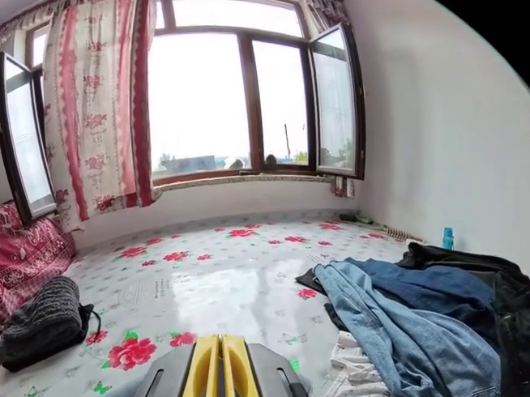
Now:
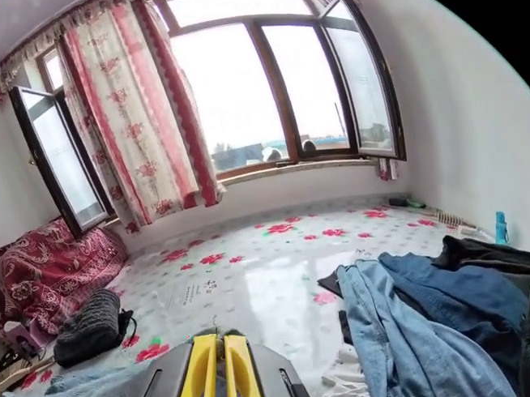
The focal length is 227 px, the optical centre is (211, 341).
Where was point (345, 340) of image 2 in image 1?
[340, 328]
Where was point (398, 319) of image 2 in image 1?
[386, 307]
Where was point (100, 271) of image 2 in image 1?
[47, 265]
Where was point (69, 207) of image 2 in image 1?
[22, 189]
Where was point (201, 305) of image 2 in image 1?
[176, 298]
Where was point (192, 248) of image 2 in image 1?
[150, 246]
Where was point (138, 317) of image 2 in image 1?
[101, 311]
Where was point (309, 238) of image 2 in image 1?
[274, 243]
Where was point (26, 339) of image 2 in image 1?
out of view
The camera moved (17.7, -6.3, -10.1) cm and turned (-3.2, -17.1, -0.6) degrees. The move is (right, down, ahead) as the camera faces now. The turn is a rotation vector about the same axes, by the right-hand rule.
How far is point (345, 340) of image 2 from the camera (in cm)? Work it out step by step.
Match in image 1: (340, 328)
Lens distortion: too large to triangulate
Estimated depth ~ 58.4 cm
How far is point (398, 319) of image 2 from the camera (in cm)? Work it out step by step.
Match in image 1: (386, 307)
Lens distortion: too large to triangulate
Estimated depth ~ 47.6 cm
